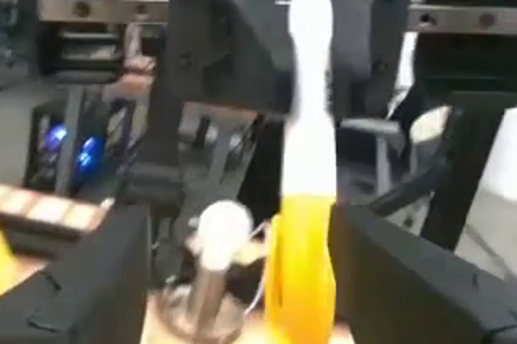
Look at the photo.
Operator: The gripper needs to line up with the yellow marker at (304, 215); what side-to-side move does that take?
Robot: Right by 1.3 centimetres
